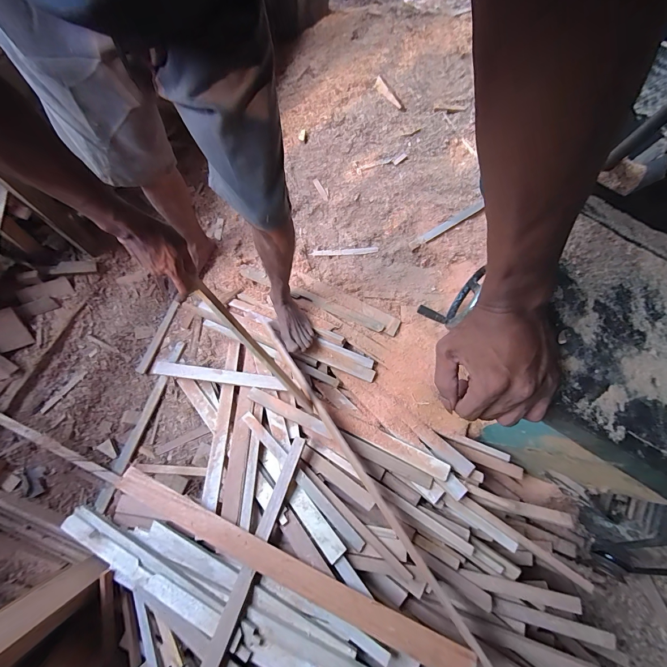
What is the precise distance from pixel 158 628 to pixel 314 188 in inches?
51.17

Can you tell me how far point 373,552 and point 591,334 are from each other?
2.045 ft

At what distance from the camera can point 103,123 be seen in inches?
20.52

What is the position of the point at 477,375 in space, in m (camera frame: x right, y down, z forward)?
(0.117, 0.034, 0.259)

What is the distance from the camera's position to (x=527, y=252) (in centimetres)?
21.8

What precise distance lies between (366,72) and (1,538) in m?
1.939

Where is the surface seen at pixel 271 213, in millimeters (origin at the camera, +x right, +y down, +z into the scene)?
(-105, -203, 539)

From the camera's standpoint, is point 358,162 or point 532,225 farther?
point 358,162

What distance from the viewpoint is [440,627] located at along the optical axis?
646 millimetres

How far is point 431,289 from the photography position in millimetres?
1053

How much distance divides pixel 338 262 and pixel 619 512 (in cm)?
98.9

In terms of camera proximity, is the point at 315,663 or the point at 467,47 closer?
the point at 315,663

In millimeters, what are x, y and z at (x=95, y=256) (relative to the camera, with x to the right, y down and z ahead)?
(-769, -248, 1030)

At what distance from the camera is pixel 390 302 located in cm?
99.9

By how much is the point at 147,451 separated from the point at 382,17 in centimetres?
204.3

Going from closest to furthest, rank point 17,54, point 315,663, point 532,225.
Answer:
point 532,225
point 17,54
point 315,663

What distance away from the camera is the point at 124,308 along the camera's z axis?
102.7cm

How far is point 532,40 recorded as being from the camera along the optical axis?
149 millimetres

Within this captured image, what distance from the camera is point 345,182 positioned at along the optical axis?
3.840ft

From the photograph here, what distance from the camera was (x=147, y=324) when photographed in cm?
99.8

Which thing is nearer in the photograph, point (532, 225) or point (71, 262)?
point (532, 225)

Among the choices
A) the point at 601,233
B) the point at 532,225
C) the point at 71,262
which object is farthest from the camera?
the point at 71,262

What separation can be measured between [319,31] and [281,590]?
1.981 metres
